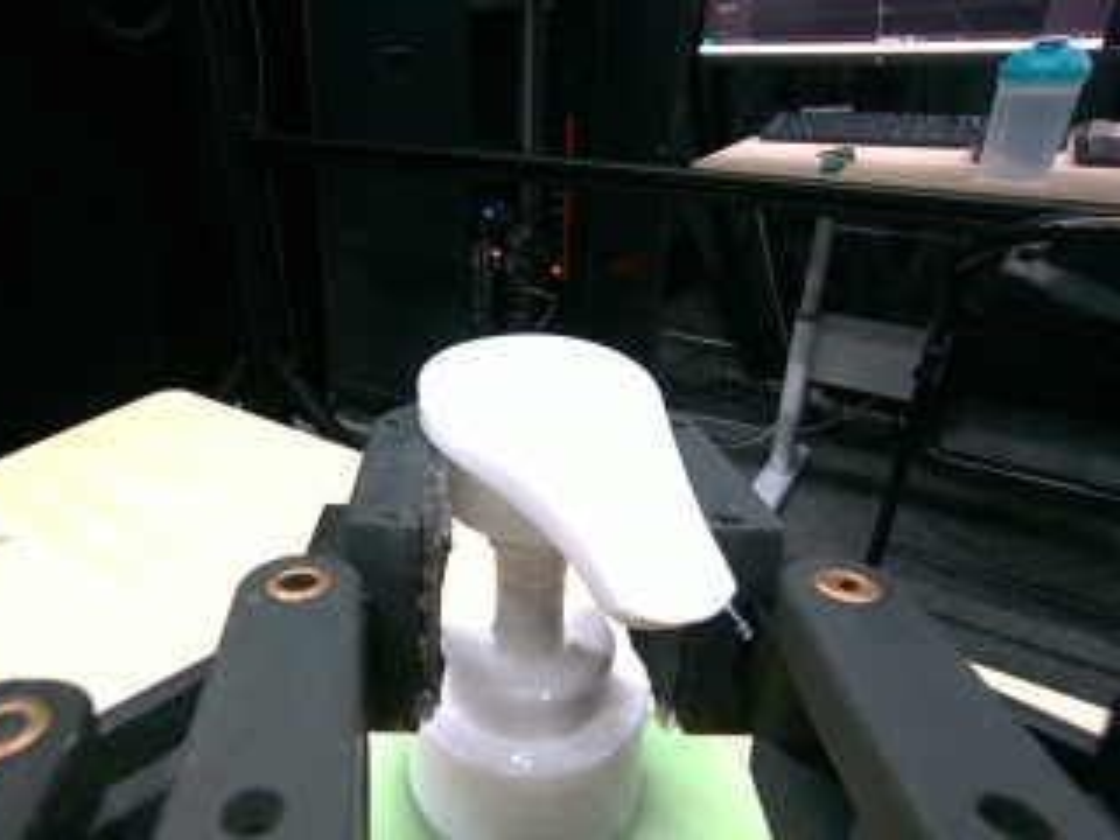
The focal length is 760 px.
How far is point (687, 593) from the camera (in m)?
0.073
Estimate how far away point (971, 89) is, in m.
1.360
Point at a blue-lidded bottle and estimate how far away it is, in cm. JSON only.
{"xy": [1037, 106], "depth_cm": 90.3}
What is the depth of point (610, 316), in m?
1.936
